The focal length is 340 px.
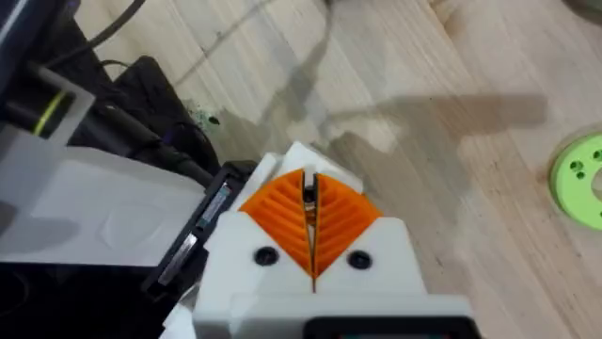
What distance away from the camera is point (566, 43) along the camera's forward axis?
30.8 centimetres

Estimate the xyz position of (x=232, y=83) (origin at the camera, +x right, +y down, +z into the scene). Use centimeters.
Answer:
(-8.5, -9.5, 40.2)

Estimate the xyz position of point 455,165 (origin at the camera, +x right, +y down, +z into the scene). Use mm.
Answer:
(153, 1, 349)

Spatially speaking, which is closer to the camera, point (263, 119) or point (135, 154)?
point (135, 154)

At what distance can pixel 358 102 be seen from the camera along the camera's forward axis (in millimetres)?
365

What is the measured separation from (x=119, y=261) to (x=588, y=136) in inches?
15.18

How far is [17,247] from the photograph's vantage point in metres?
0.145

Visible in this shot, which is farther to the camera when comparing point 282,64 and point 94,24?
point 94,24

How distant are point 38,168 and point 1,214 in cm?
2.3

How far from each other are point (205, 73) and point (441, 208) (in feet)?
1.009

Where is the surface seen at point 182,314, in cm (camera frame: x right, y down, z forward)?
(-8.1, 9.9, 22.8)

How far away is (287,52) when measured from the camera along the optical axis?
0.379 meters

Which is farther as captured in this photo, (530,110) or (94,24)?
(94,24)

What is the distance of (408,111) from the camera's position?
354 mm

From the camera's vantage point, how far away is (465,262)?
0.362m

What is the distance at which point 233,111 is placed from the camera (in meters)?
0.407

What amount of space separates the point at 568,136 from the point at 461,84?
107 millimetres

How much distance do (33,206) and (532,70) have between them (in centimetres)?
38.3

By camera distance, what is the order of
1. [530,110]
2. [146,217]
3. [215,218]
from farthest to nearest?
[530,110] > [215,218] > [146,217]

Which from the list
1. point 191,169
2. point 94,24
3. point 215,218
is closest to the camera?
point 215,218

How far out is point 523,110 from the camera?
326 mm

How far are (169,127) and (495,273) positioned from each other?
0.391 metres

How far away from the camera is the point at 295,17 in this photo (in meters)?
0.370
